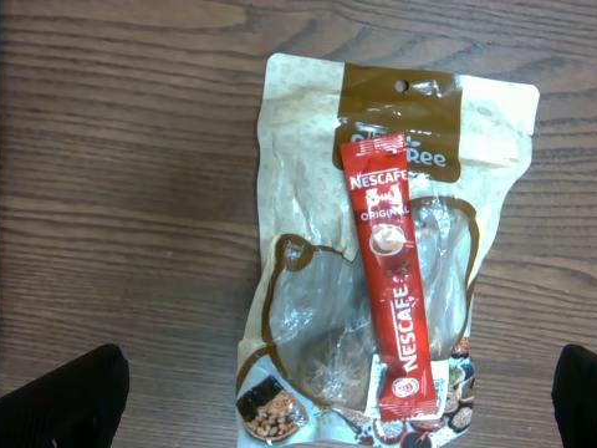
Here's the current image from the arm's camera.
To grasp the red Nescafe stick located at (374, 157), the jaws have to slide right.
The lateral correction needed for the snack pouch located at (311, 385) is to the left.
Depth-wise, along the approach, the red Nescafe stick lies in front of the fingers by 130 mm.
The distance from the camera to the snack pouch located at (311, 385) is 231 mm.
